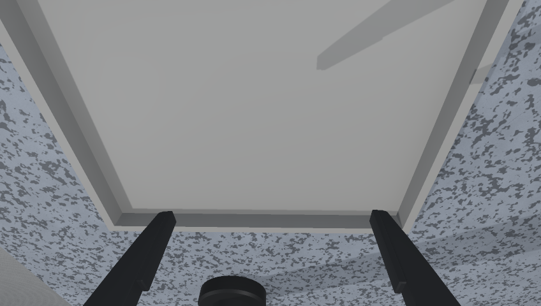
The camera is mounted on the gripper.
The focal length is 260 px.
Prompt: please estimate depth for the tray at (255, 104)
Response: About 186 mm.

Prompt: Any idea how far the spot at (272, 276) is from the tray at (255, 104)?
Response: About 240 mm.

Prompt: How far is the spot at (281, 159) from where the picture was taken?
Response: About 215 mm.

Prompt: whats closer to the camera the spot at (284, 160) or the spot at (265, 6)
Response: The spot at (265, 6).

